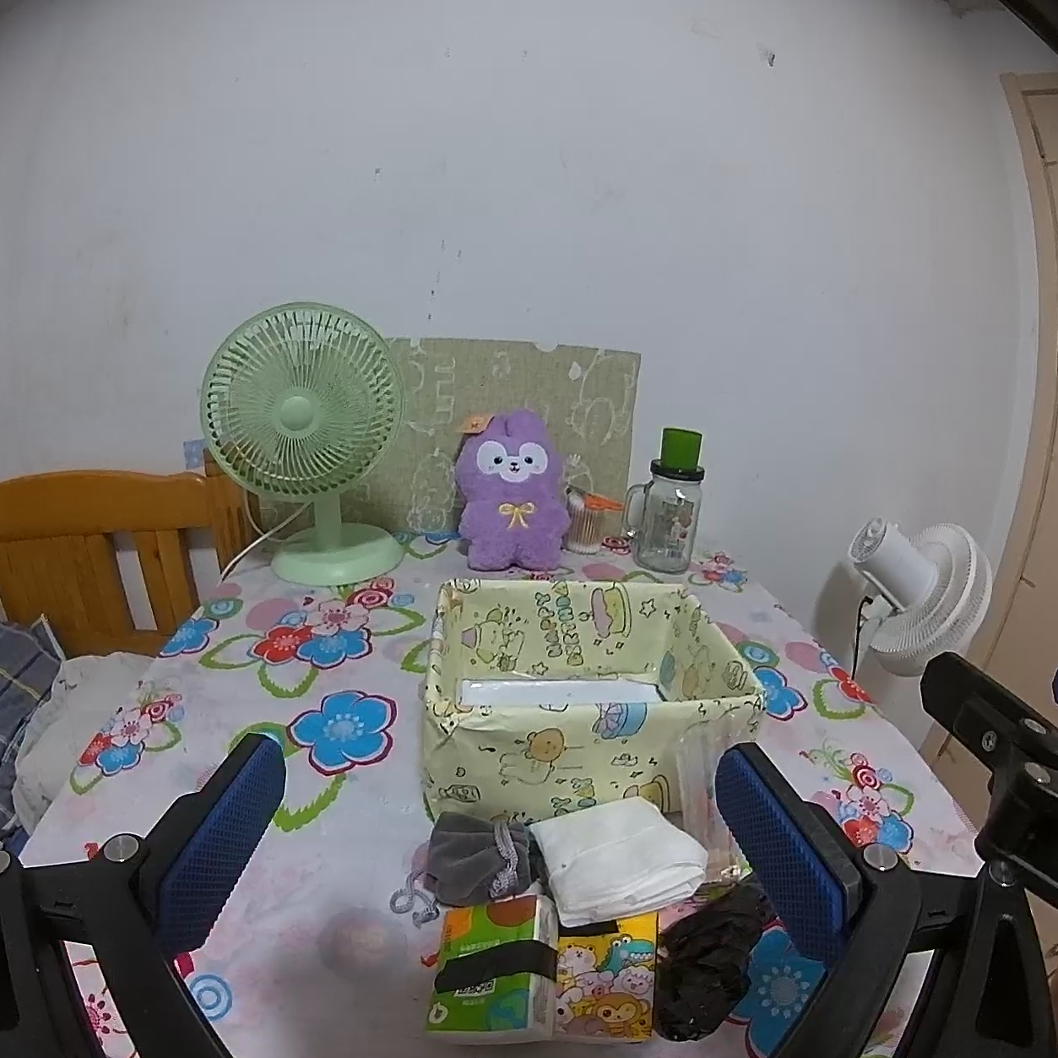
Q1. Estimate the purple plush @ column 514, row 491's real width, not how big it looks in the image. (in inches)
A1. 5.1 in

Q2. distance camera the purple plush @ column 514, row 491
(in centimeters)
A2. 63.3 cm

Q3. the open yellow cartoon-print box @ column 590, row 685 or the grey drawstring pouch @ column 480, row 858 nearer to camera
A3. the grey drawstring pouch

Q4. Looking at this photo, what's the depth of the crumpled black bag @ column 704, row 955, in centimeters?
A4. 17.9 cm

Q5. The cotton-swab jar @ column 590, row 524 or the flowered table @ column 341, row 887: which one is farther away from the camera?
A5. the cotton-swab jar

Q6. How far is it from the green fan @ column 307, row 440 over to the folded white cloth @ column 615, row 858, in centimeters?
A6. 45.2 cm

